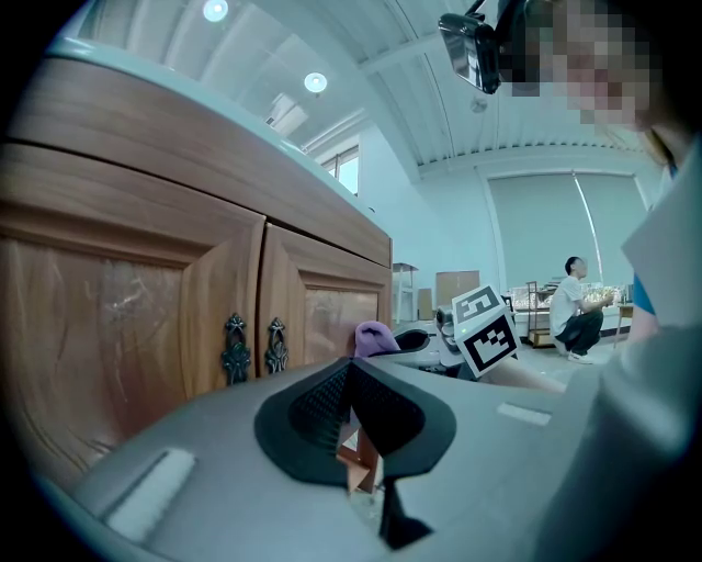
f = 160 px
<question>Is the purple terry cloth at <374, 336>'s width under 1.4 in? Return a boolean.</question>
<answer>False</answer>
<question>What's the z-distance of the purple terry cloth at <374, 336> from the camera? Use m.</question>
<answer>Looks like 0.225 m.</answer>
